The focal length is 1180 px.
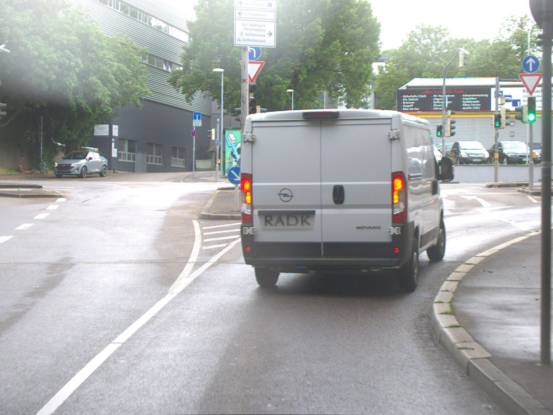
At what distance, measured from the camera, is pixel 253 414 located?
7694 millimetres

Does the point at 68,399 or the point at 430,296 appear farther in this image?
the point at 430,296

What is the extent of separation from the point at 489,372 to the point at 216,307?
17.0 ft

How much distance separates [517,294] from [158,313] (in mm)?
4018

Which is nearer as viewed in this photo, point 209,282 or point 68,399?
point 68,399

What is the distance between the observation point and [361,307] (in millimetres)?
13428

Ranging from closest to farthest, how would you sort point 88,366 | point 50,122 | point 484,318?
point 88,366
point 484,318
point 50,122

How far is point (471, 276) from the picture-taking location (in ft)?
49.3

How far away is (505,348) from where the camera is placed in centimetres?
962

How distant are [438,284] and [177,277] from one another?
11.4 ft

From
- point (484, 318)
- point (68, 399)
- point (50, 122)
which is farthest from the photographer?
point (50, 122)

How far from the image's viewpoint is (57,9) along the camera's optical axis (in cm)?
6954

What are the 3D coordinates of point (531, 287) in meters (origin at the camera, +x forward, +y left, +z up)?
(14.09, -3.02, -0.94)

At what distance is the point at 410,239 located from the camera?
13.4m

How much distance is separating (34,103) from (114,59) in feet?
21.2

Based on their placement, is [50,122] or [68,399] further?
[50,122]

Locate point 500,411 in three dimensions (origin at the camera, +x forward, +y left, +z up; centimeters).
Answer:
(800, -151, -136)

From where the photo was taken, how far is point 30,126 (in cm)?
7705

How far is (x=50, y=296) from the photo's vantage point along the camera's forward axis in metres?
13.9

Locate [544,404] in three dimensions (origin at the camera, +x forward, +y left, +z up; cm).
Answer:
(746, -168, -123)

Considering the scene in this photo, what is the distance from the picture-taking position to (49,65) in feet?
218

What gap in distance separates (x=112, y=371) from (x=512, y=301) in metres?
5.11

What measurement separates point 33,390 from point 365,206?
6.01 meters
